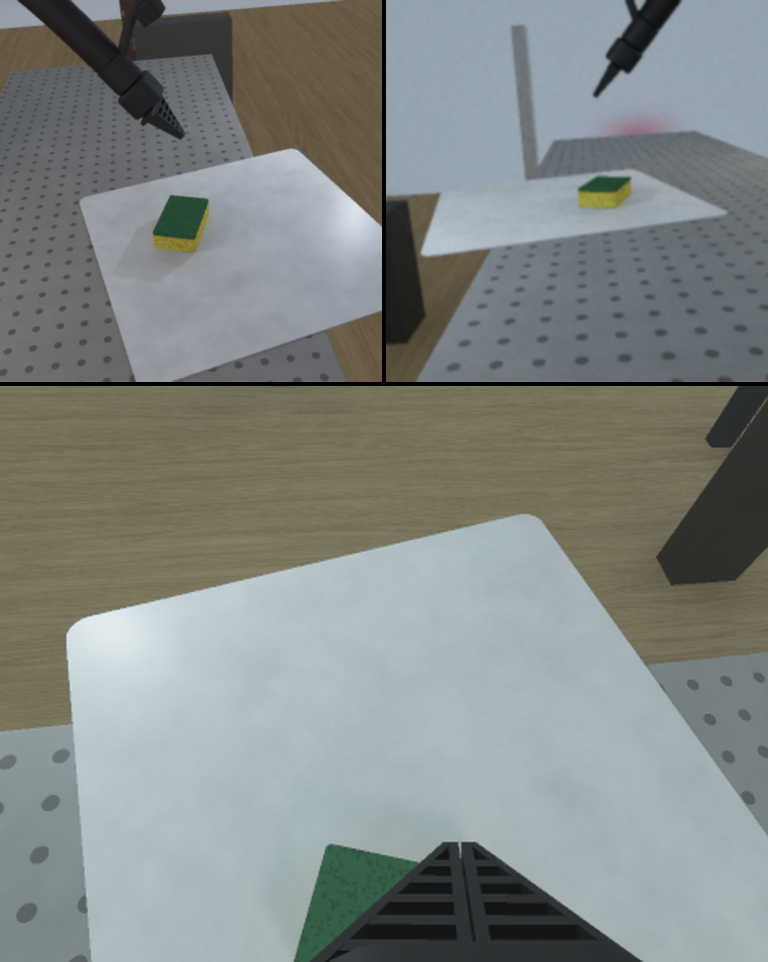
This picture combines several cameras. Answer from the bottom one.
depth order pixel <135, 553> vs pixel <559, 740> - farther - pixel <135, 553>
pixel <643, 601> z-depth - 1.6 m
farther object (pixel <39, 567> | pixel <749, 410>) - pixel <749, 410>
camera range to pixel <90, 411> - 2.0 m
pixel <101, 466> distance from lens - 1.8 m
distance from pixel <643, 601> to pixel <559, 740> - 1.5 m
